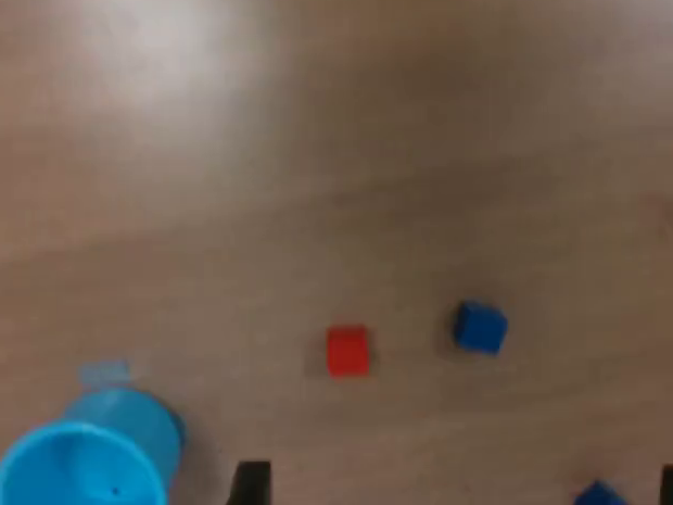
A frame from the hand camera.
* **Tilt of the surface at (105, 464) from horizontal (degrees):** 1°
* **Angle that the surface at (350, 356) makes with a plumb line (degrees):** 80°
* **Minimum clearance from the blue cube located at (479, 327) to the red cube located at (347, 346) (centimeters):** 5.4 cm
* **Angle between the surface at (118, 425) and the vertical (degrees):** 5°
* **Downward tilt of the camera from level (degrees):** 79°
